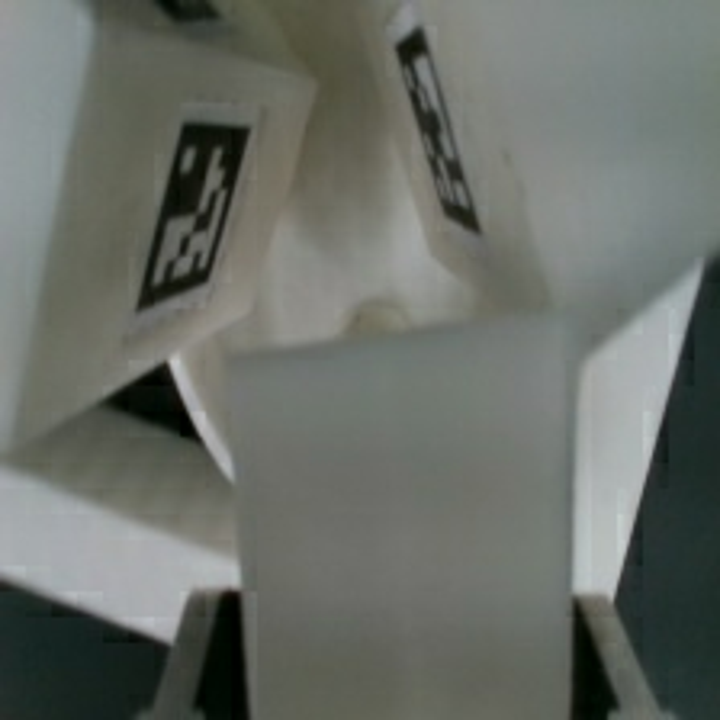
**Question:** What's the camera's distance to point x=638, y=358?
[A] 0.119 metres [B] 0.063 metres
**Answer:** A

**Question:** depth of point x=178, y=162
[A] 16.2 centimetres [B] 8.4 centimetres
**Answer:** B

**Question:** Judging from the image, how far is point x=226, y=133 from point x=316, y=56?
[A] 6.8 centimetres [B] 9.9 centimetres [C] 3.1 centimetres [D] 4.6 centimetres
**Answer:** D

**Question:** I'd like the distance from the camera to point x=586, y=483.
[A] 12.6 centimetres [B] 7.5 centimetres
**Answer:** A

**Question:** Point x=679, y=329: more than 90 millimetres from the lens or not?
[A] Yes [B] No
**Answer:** A

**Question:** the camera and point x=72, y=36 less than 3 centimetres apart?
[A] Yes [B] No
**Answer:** B

